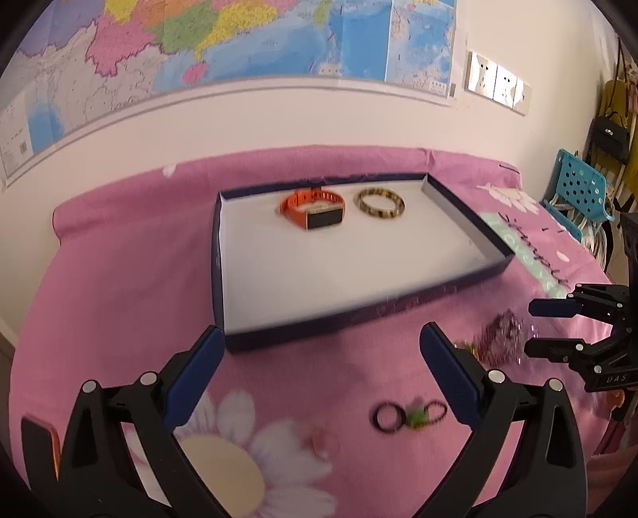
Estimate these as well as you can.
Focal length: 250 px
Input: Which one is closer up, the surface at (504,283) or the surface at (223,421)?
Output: the surface at (223,421)
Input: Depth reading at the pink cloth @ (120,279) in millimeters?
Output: roughly 196 mm
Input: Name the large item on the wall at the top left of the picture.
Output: It is a colorful map.
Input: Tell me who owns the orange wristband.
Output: Can't tell from the photo.
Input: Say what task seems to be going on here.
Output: Sorting wristbands and small accessories into a tray.
